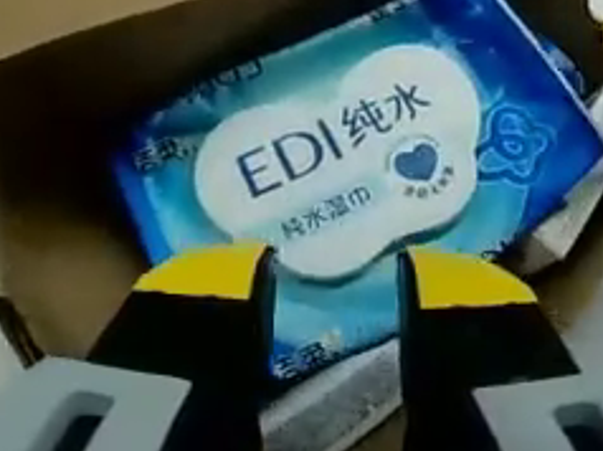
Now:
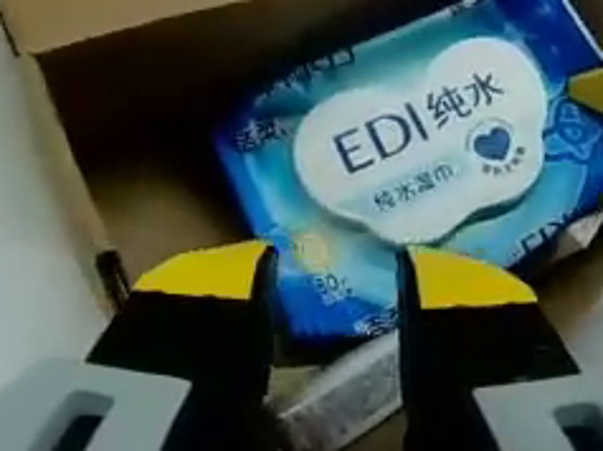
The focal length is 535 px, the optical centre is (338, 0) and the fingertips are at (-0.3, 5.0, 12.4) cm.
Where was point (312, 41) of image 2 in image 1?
[230, 50]
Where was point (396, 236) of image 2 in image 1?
[305, 268]
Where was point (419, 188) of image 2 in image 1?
[331, 214]
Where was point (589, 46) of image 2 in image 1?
[531, 46]
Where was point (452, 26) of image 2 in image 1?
[373, 33]
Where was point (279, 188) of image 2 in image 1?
[179, 214]
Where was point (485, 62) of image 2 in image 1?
[409, 71]
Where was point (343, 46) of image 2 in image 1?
[251, 58]
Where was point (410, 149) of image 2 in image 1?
[322, 170]
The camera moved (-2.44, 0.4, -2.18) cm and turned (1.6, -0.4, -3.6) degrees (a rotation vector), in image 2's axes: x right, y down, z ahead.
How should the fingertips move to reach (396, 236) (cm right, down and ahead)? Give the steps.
Same point in image 1: (305, 268)
Lens distortion: too large to triangulate
Depth ≈ 18.3 cm
Right of the camera ≈ 2.1 cm
Down from the camera ≈ 8.7 cm
From the fingertips = (right, down, depth) - fingertips = (2.1, 8.7, 18.3) - (-0.3, 5.0, 12.4) = (2.4, 3.7, 5.9) cm
Between the fingers? no
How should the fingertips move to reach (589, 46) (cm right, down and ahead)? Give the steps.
Same point in image 1: (531, 46)
Lens distortion: too large to triangulate
Depth ≈ 22.5 cm
Right of the camera ≈ 11.4 cm
Down from the camera ≈ 2.1 cm
From the fingertips = (right, down, depth) - fingertips = (11.4, 2.1, 22.5) - (-0.3, 5.0, 12.4) = (11.7, -2.9, 10.1) cm
Between the fingers? no
